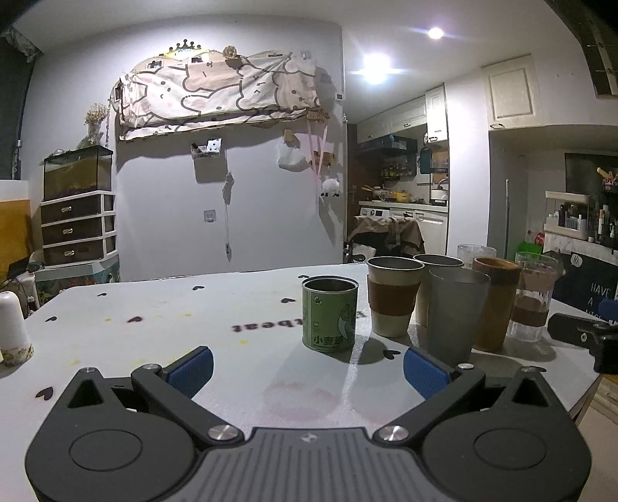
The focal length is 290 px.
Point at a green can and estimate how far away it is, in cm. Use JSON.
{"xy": [329, 315], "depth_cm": 33.8}
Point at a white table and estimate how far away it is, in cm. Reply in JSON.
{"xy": [155, 332], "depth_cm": 38.9}
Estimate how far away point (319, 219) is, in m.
1.36
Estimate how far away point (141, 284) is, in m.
0.63
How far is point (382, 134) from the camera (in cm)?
280.7
